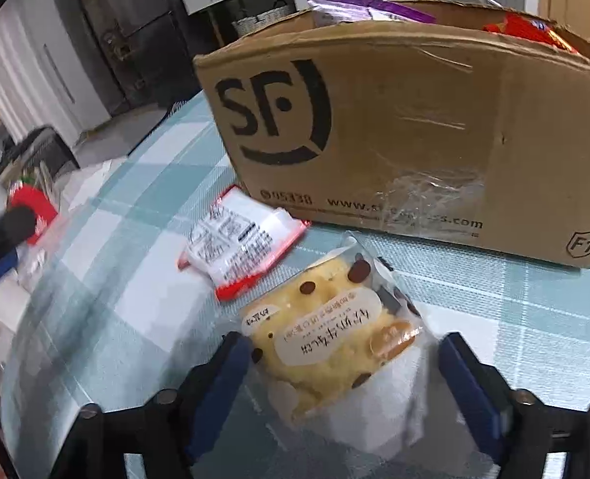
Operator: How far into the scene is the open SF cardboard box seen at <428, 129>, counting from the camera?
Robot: 86 mm.
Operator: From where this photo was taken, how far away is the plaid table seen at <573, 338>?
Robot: The camera is 83 mm from the plaid table seen at <573, 338>.
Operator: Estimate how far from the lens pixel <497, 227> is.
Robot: Close to 104 mm.
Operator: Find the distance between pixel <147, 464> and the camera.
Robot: About 43 mm from the camera.
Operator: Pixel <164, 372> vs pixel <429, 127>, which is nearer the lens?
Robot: The closer one is pixel <429, 127>.
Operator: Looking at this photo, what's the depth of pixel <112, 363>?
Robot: Close to 161 mm.
